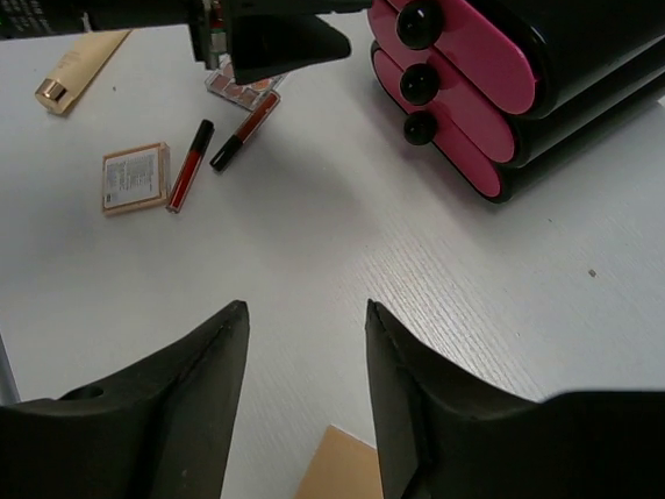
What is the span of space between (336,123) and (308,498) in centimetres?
34.1

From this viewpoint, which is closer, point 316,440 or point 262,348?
point 316,440

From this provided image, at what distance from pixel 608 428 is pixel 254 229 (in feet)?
1.355

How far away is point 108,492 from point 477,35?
0.971 feet

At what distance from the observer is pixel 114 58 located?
542 mm

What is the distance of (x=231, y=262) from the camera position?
42.4 centimetres

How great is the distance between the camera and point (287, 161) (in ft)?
1.495

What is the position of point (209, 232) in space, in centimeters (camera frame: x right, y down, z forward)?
(-11.9, -1.7, 43.9)

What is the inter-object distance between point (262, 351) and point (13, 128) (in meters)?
0.411

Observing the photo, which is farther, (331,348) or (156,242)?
(156,242)

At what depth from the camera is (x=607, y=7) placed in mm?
252

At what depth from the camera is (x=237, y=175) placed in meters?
0.458

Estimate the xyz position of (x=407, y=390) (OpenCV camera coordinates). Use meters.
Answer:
(0.013, 0.025, 0.081)

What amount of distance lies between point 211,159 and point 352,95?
0.159 metres

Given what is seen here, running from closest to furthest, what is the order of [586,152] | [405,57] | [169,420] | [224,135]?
[169,420] < [405,57] < [586,152] < [224,135]

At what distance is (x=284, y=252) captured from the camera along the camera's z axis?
42.0 cm

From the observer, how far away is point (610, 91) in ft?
1.040

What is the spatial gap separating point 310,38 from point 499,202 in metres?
0.206

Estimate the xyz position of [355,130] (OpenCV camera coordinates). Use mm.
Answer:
(22, -118, 458)

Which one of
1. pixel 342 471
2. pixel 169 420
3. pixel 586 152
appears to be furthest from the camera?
pixel 586 152

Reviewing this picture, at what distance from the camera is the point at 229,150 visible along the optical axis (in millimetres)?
459

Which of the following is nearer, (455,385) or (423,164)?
(455,385)

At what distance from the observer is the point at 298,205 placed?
1.431ft
